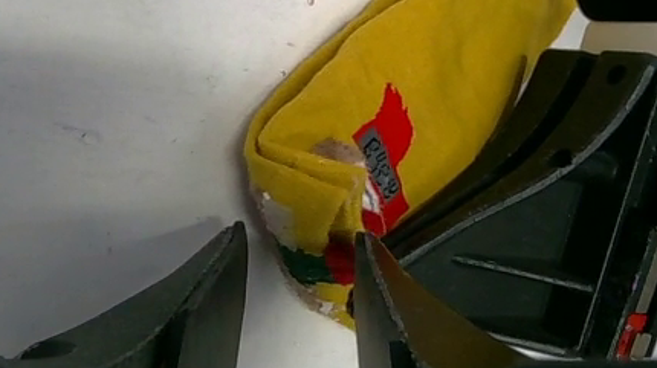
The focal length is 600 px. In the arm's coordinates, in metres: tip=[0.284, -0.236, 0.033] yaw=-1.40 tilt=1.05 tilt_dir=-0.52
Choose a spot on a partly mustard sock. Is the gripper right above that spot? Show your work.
Partly mustard sock: at (398, 100)
Going straight down, the gripper lands at: (238, 226)
Gap right in the picture ≈ 0.059 m
Gap up in the picture ≈ 0.035 m
Picture right, in the arm's axes = (cos(yaw), sin(yaw)) = (cos(-1.40), sin(-1.40)) = (0.170, -0.985)
Picture up, in the arm's axes = (-sin(yaw), cos(yaw)) = (0.985, 0.170)
Move = gap right · picture right + gap up · picture up = 0.059 · (0.170, -0.985) + 0.035 · (0.985, 0.170) = (0.045, -0.052) m
Target = tip + move = (0.284, -0.236) + (0.045, -0.052) = (0.329, -0.288) m
Length of the move = √(0.045² + (-0.052)²) = 0.069 m
Lined up (within 0.02 m)? 0.069 ≥ 0.02, so no
